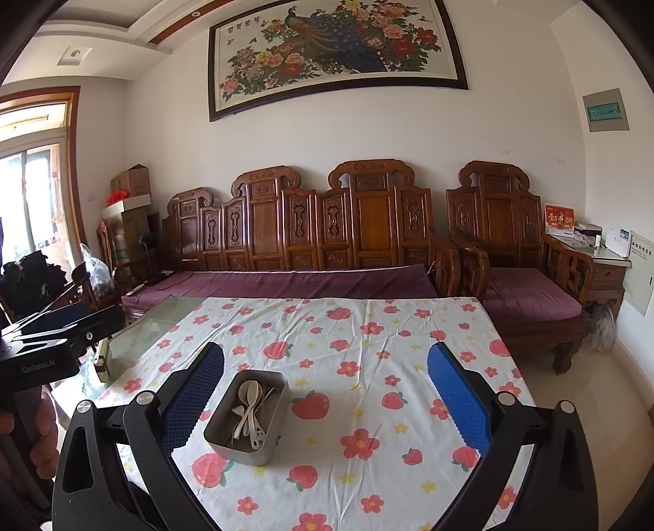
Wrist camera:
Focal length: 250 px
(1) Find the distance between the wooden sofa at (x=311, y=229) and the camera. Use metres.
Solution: 1.548 meters
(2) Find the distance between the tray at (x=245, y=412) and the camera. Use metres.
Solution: 0.436 meters
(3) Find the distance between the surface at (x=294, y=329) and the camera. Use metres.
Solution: 0.764 meters
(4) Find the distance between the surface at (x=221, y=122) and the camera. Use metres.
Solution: 1.499 meters
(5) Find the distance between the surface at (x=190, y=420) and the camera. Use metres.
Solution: 0.077 meters
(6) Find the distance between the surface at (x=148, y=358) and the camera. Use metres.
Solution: 0.631 meters
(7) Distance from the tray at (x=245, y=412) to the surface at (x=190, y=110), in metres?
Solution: 2.142 meters
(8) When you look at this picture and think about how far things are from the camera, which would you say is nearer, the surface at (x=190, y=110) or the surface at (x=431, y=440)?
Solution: the surface at (x=431, y=440)
